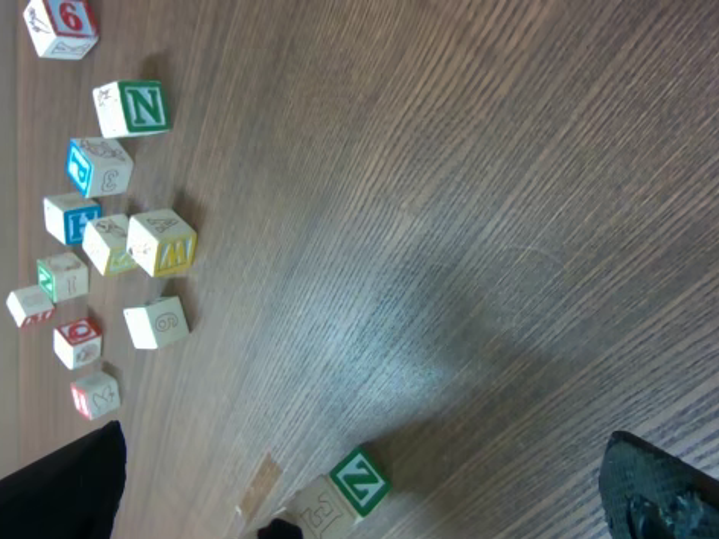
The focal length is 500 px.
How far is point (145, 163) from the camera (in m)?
0.338
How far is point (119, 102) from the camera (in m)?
0.288
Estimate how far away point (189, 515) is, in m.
0.451
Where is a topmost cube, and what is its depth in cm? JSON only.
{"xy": [61, 28], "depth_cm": 31.5}
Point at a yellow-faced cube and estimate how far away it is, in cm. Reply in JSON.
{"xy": [160, 244], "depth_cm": 30.5}
